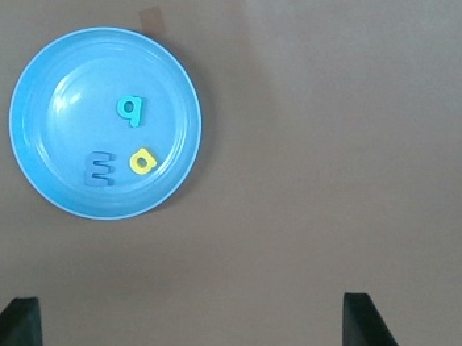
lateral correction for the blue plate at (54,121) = left
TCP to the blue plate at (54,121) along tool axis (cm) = 37.9
